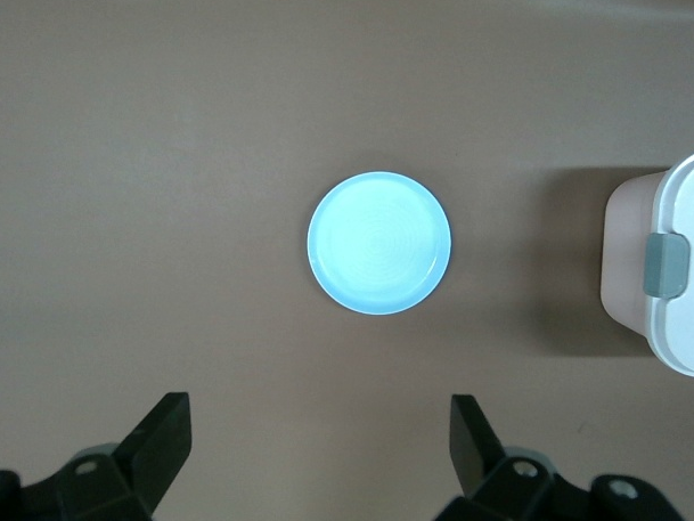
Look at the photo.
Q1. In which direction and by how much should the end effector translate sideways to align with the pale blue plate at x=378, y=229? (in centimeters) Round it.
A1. Right by 5 cm

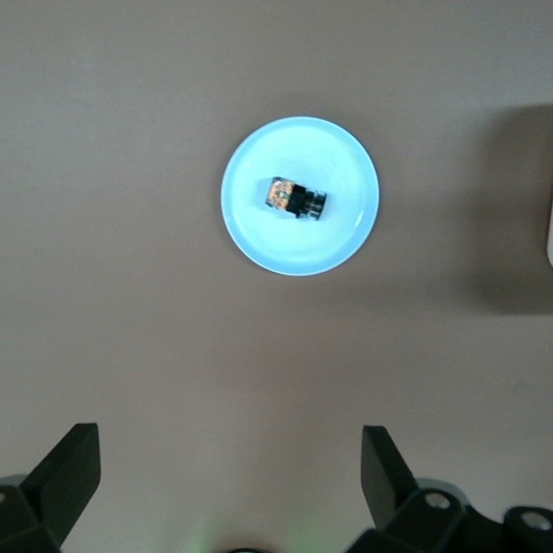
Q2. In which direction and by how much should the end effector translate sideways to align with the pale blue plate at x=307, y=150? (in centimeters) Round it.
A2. Right by 7 cm

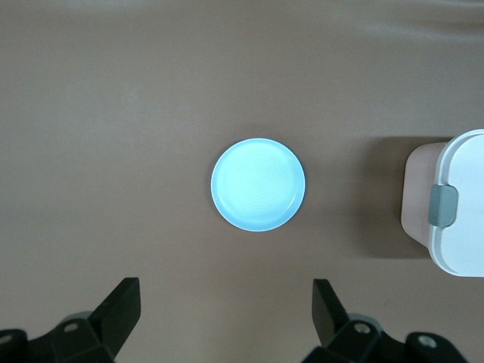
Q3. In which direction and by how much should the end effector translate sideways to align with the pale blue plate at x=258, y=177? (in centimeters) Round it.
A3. Right by 4 cm

